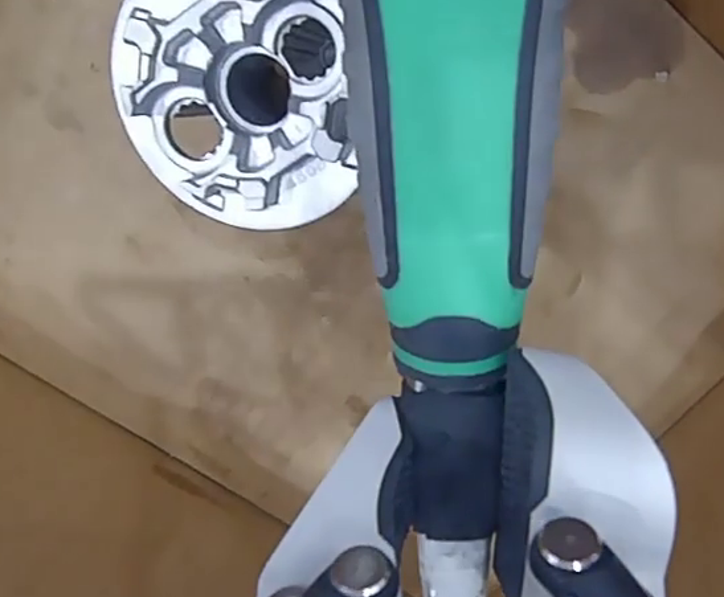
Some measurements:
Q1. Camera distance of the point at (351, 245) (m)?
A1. From the lens, the point at (351, 245) is about 0.212 metres away.

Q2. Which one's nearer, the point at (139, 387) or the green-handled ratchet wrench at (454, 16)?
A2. From the camera's viewpoint, the closer of the point at (139, 387) and the green-handled ratchet wrench at (454, 16) is the green-handled ratchet wrench at (454, 16).

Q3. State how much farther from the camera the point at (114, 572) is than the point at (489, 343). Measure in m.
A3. The front-to-back separation from the point at (489, 343) back to the point at (114, 572) is 0.107 metres.

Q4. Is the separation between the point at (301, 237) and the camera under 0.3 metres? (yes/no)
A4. Yes

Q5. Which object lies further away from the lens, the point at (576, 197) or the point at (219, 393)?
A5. Between the point at (576, 197) and the point at (219, 393), the one lying at greater depth is the point at (219, 393).

